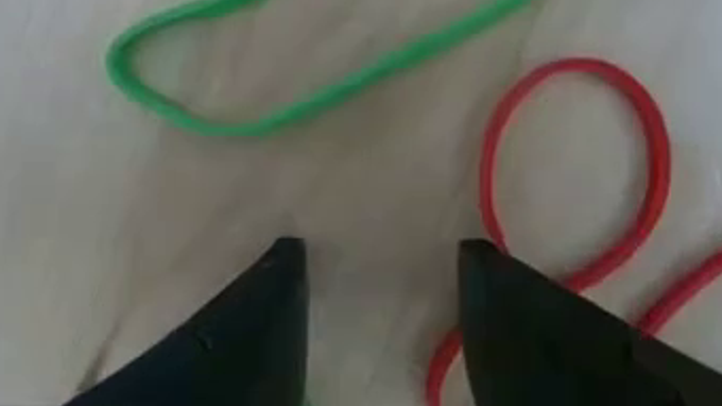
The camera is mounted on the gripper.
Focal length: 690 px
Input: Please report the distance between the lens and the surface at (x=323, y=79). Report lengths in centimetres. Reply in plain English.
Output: Looks like 9.2 cm.
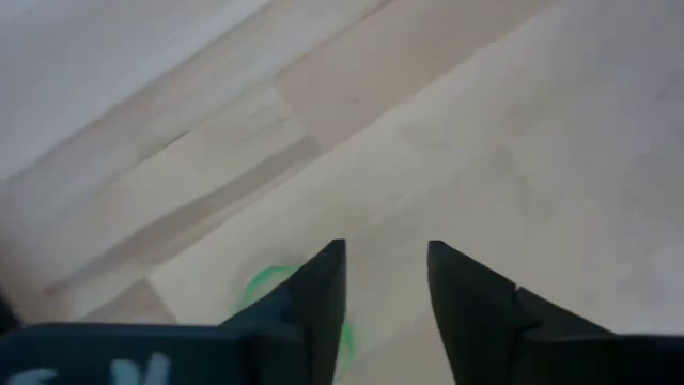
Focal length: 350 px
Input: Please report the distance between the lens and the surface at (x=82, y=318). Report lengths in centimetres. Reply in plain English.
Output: Looks like 16.0 cm.
